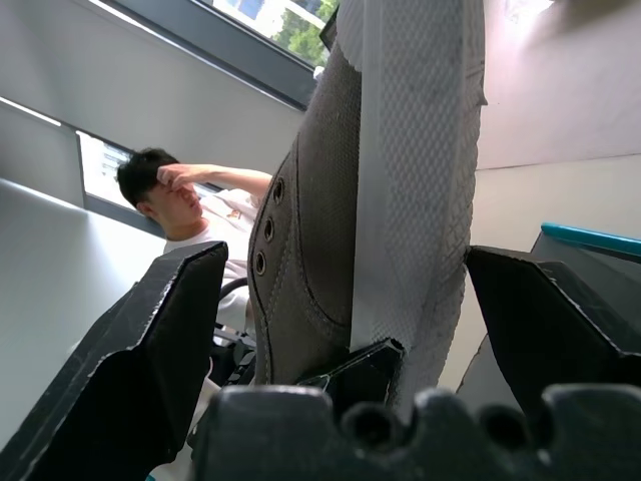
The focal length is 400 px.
<question>Depth comparison between the point at (433, 378) and the pale sole @ (417, 180): which is farther?</question>
<answer>the point at (433, 378)</answer>
<question>Determine whether the seated person @ (185, 201) is positioned farther from the camera than the point at (438, 80).</question>
<answer>yes</answer>
<question>Say the depth of the point at (431, 183). I need it in cm.</question>
<answer>8.4 cm</answer>
<question>Can you measure the point at (285, 249) to the point at (433, 378)? I need it in cm.</question>
<answer>5.4 cm</answer>
<question>Which one is more in the foreground, the point at (285, 249) or the point at (575, 331)?</question>
<answer>the point at (575, 331)</answer>
<question>distance camera the point at (196, 278)
I need it in cm.</question>
<answer>8.0 cm</answer>
<question>Measure how far the seated person @ (185, 201) and the pale sole @ (417, 180) are from each other. I need it in cm.</question>
<answer>92.0 cm</answer>
<question>Work out how far the point at (272, 251) is from the camera's viewpoint. I need it in cm.</question>
<answer>11.8 cm</answer>
